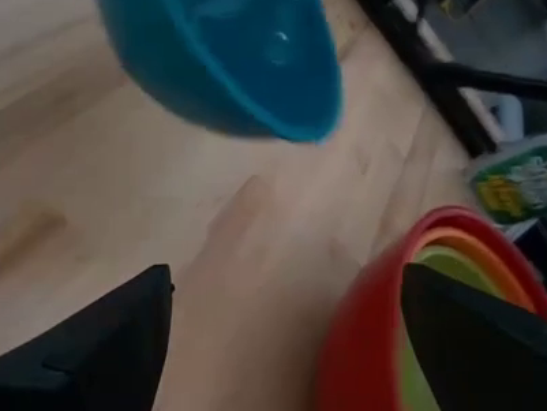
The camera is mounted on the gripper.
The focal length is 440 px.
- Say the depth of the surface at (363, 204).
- 44.3 centimetres
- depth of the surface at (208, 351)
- 27.1 centimetres
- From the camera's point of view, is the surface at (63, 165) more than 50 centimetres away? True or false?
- false
